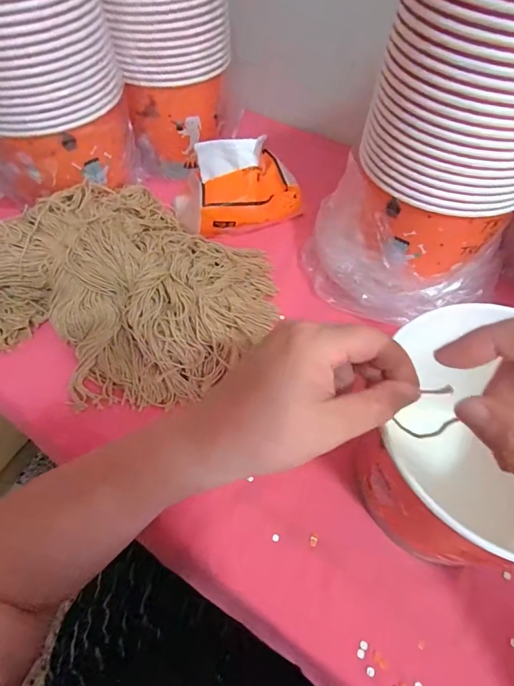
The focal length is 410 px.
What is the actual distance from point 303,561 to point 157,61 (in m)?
0.53

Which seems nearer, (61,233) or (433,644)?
(433,644)

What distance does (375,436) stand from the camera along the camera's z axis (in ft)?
1.19

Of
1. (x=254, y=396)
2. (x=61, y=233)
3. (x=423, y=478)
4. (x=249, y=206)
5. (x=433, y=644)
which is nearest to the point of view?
(x=254, y=396)

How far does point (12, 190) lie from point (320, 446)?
0.46 metres

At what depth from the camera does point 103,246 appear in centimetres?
37.6

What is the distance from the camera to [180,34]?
1.498 feet

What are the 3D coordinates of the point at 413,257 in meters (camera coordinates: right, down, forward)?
(0.156, -0.085, 0.404)

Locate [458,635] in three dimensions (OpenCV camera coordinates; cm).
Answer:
(14.3, 20.8, 28.8)

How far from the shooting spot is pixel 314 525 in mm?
328

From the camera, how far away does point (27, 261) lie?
1.279ft

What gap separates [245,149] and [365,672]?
18.90 inches

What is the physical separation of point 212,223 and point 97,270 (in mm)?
156

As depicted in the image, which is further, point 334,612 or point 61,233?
point 61,233

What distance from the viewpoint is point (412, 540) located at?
323 mm

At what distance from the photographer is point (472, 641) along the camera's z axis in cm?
28.7

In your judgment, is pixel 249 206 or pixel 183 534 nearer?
pixel 183 534

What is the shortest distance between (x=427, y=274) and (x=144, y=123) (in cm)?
39.2

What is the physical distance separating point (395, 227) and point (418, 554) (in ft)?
0.93

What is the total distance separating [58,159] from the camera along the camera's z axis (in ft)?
1.42

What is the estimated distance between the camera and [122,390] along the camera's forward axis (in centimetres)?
38.8

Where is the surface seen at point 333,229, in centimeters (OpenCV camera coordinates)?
(8.2, -12.3, 43.7)

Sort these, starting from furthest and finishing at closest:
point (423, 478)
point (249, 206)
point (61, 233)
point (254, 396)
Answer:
point (249, 206)
point (61, 233)
point (423, 478)
point (254, 396)
